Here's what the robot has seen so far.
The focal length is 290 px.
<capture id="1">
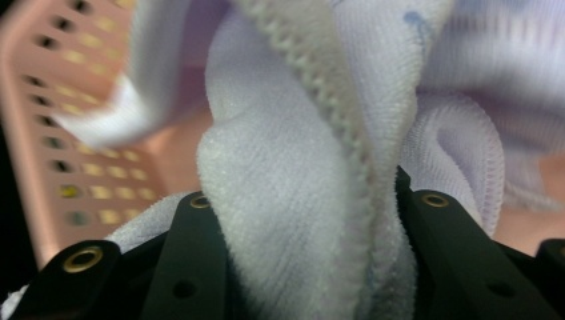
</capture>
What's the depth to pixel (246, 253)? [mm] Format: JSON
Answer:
{"value_mm": 63}
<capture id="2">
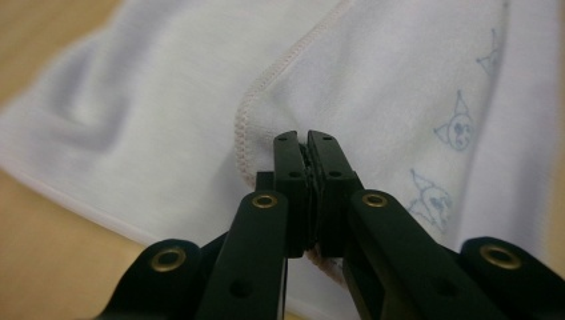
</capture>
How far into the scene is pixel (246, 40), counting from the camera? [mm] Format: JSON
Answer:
{"value_mm": 220}
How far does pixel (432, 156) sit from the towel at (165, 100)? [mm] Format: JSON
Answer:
{"value_mm": 169}
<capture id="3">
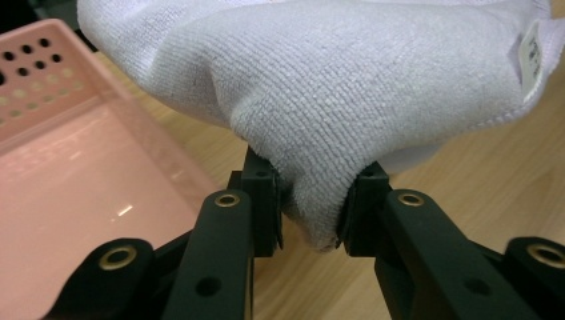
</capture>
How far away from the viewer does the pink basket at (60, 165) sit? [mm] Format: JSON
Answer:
{"value_mm": 263}
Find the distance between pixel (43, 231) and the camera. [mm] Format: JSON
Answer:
{"value_mm": 221}
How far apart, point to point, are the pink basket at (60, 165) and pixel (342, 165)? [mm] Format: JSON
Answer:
{"value_mm": 286}
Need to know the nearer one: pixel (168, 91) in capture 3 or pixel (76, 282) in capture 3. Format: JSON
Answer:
{"value": "pixel (76, 282) in capture 3"}
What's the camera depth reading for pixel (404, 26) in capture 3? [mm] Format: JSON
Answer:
{"value_mm": 85}
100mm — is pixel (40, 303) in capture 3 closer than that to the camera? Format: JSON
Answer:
{"value": false}
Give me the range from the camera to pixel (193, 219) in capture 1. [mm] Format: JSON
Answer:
{"value_mm": 71}
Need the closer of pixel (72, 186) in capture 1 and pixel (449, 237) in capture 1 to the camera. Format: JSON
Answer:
{"value": "pixel (449, 237) in capture 1"}
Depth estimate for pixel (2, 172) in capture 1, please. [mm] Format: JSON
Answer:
{"value_mm": 236}
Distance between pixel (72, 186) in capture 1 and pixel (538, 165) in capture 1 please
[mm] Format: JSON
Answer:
{"value_mm": 226}
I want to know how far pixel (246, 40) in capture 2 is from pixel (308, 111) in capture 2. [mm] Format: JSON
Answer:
{"value_mm": 117}
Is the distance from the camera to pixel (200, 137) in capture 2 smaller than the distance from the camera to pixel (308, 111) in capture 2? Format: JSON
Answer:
{"value": false}
